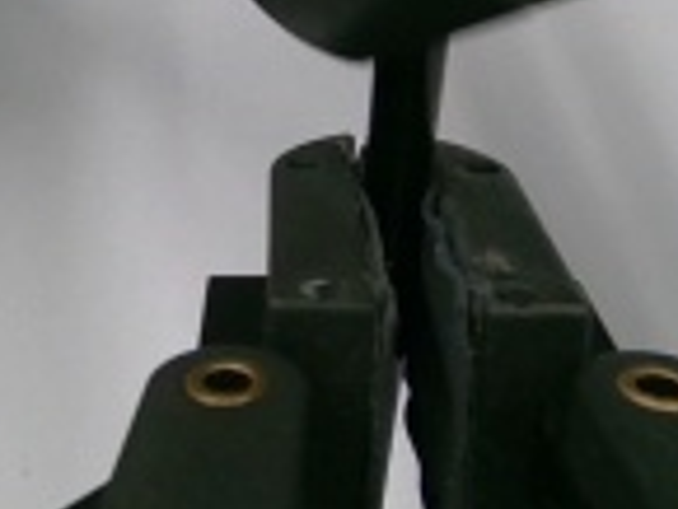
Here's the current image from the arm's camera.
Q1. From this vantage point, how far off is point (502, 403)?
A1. 76 mm

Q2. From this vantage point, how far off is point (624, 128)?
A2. 248 mm

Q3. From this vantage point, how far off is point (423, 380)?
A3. 88 mm

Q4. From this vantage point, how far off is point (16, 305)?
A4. 225 mm

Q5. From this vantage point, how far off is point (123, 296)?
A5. 226 mm

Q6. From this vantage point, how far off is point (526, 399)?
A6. 76 mm

